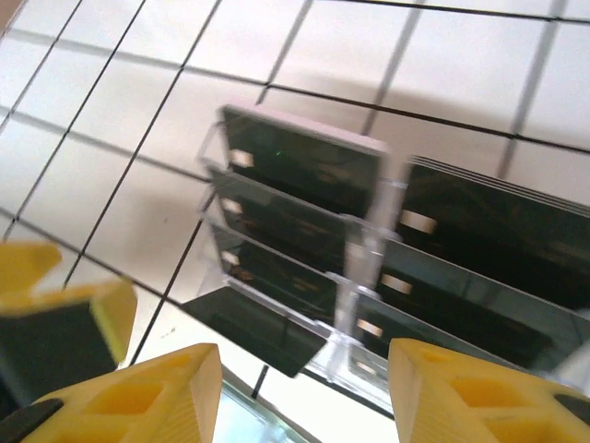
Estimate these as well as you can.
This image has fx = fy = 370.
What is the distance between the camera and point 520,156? Point 520,156 sits about 24.2 cm away.
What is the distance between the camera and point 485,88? Point 485,88 sits about 26.3 cm away.
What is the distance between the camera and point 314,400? Point 314,400 sits about 23.3 cm away.
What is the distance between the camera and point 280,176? Point 280,176 sits about 18.4 cm away.
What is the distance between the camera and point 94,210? Point 94,210 sits about 33.3 cm away.
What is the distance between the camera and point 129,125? Point 129,125 sits about 35.3 cm away.
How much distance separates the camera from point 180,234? About 29.9 cm from the camera.
